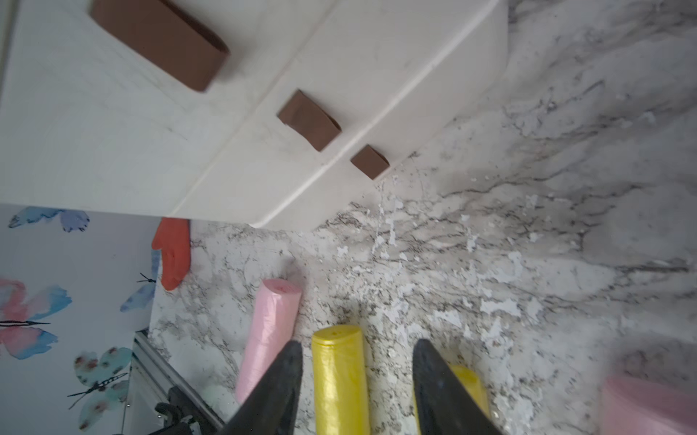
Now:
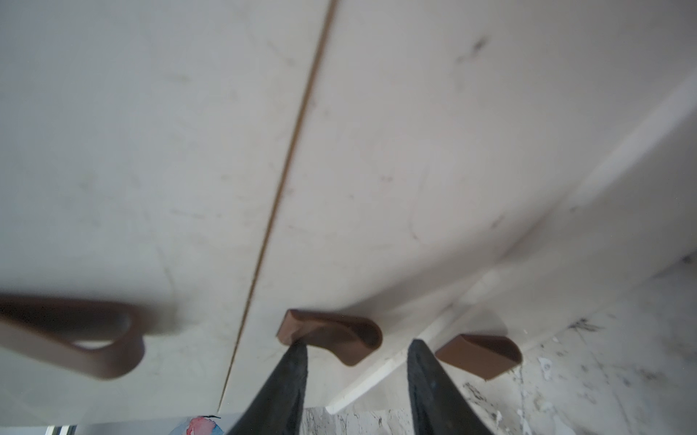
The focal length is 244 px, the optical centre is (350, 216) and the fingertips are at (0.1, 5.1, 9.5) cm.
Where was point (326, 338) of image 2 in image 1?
[310, 120]
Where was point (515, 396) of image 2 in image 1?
[378, 197]
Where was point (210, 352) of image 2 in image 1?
[232, 112]
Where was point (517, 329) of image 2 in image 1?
[391, 150]
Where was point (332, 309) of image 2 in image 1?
[320, 99]
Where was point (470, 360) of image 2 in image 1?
[366, 164]
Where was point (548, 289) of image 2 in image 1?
[409, 121]
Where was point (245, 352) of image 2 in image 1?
[252, 123]
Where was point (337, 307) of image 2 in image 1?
[323, 99]
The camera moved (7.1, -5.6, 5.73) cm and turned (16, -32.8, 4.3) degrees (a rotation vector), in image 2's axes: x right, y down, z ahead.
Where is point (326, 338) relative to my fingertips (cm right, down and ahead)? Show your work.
Match in image 1: (310, 120)
Lens distortion: small, but non-square pixels can throw off triangulation
Depth ≈ 9.1 cm
Right of the camera ≈ -0.9 cm
Down from the camera ≈ 4.3 cm
Offset = (right, down, depth) − fingertips = (-0.9, 4.3, 9.1) − (0.1, 5.1, 9.5) = (-1.0, -0.8, -0.4) cm
Between the fingers? yes
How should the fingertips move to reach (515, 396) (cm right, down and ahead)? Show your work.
Match in image 1: (378, 197)
Lens distortion: small, but non-square pixels can throw off triangulation
Depth ≈ 14.0 cm
Right of the camera ≈ 9.5 cm
Down from the camera ≈ 9.7 cm
Offset = (right, down, depth) − fingertips = (9.5, 9.7, 14.0) − (0.1, 5.1, 9.5) = (9.4, 4.6, 4.5) cm
Between the fingers? no
